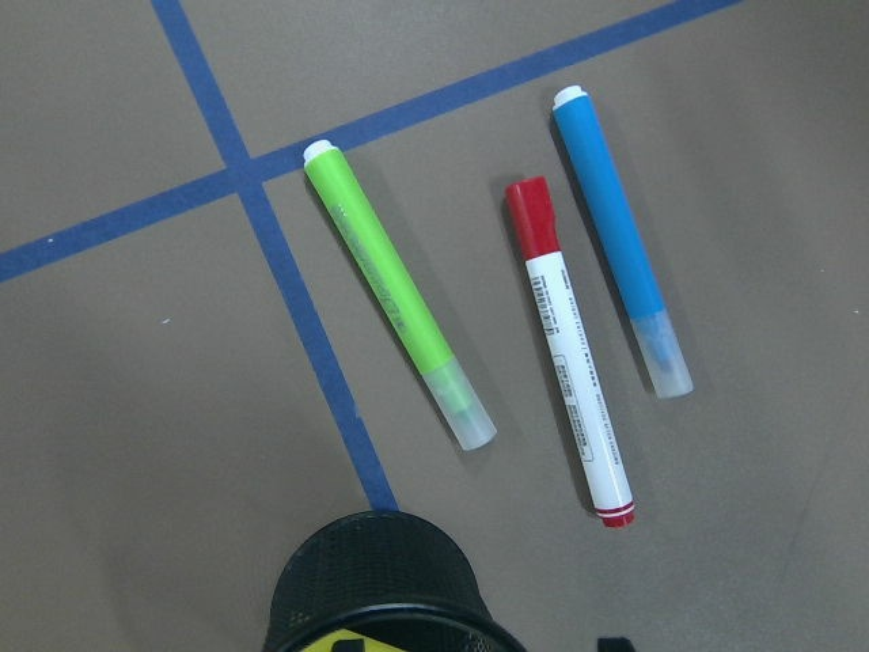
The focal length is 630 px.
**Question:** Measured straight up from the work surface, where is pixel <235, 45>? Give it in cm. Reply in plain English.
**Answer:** It's 0.0 cm up.

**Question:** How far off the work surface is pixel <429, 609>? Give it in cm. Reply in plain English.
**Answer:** It's 8.9 cm up.

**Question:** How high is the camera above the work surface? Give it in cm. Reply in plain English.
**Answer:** The camera is at 25.3 cm.

